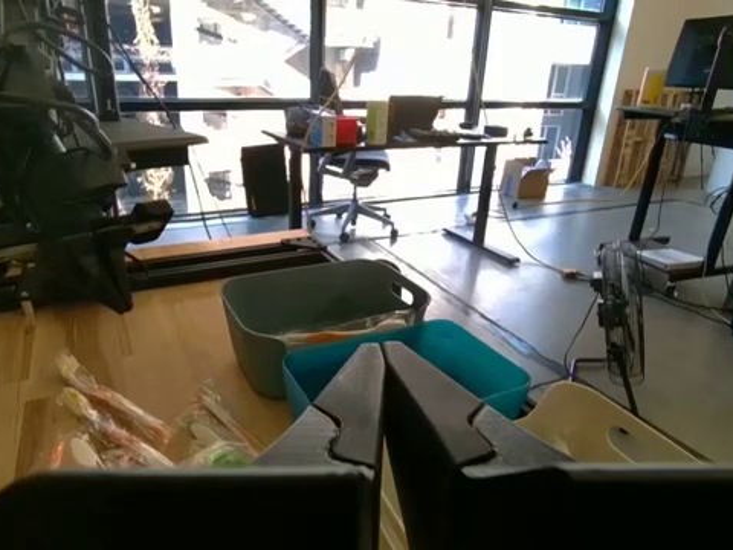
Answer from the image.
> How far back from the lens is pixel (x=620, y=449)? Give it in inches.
14.0 in.
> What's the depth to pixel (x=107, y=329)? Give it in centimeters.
57.8 cm.
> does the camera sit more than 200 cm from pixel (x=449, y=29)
Yep.
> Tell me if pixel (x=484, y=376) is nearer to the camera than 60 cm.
Yep.
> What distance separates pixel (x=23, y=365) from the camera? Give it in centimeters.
49.8 cm.
